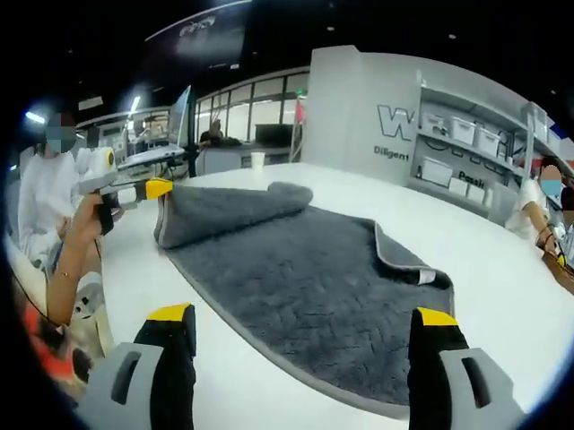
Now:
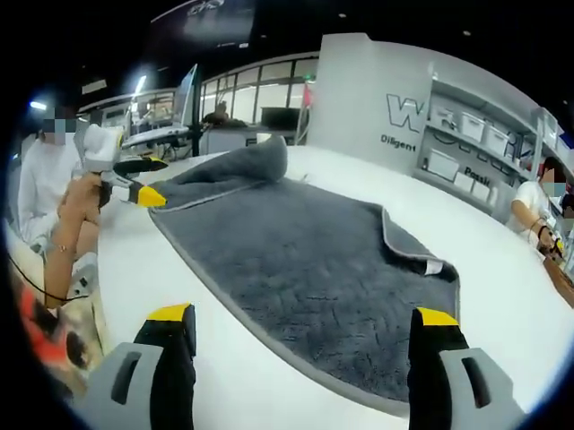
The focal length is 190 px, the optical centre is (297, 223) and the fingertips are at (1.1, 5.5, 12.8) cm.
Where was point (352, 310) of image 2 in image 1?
[347, 323]
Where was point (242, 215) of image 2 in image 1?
[241, 238]
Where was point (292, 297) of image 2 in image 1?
[291, 314]
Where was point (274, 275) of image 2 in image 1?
[273, 293]
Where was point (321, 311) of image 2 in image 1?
[319, 325]
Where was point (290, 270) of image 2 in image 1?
[287, 289]
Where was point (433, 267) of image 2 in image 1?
[426, 276]
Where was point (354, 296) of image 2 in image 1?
[350, 310]
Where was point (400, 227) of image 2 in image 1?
[393, 240]
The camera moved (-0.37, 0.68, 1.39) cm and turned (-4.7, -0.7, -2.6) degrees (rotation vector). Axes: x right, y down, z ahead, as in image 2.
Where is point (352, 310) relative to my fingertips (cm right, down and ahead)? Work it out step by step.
In image 1: (347, 323)
Lens distortion: too large to triangulate
Estimated depth ≈ 16.6 cm
Right of the camera ≈ 5.3 cm
Down from the camera ≈ 8.5 cm
From the fingertips = (right, down, depth) - fingertips = (5.3, 8.5, 16.6) - (1.1, 5.5, 12.8) = (4.2, 3.0, 3.8) cm
Between the fingers? no
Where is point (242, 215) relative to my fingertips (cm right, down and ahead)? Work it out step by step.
In image 1: (241, 238)
Lens distortion: small
With the camera's turn undone = (241, 238) rotated by (4.7, 0.7, 2.6) degrees = (243, 220)
Parallax in y = 220 - 215 = 5 px, too small to triangulate
Estimated depth ≈ 29.5 cm
Right of the camera ≈ -8.8 cm
Down from the camera ≈ -1.2 cm
From the fingertips = (right, down, depth) - fingertips = (-8.8, -1.2, 29.5) - (1.1, 5.5, 12.8) = (-9.9, -6.7, 16.7) cm
Between the fingers? no
